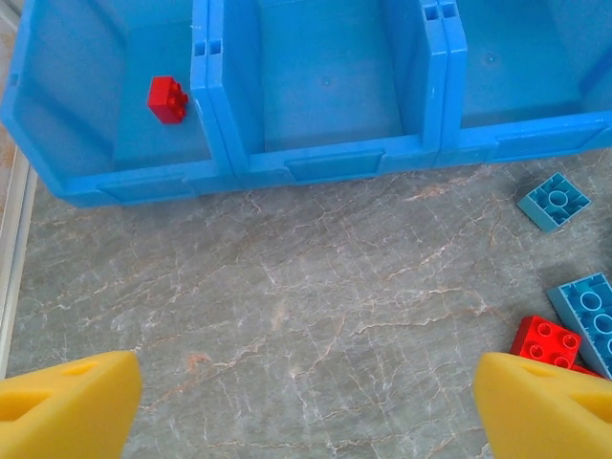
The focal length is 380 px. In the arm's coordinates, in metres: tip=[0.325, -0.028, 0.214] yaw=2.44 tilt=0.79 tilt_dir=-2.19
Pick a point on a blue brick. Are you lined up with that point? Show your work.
Blue brick: at (556, 201)
Spot straight below the gripper: (335, 363)
Error right in the image ≈ 0.174 m
Error up in the image ≈ 0.115 m
Image right, in the arm's axes = (cos(yaw), sin(yaw)) = (cos(2.44), sin(2.44)) = (-0.764, 0.645)
Image up, in the arm's axes = (-sin(yaw), cos(yaw)) = (-0.645, -0.764)
Move = error right · image right + error up · image up = 0.174 · (-0.764, 0.645) + 0.115 · (-0.645, -0.764) = (-0.207, 0.024) m
Goal = tip + move = (0.325, -0.028) + (-0.207, 0.024) = (0.118, -0.004) m
Distance to move = √((-0.207)² + 0.024²) = 0.208 m
Lined up (within 0.02 m)? 0.208 ≥ 0.02, so no
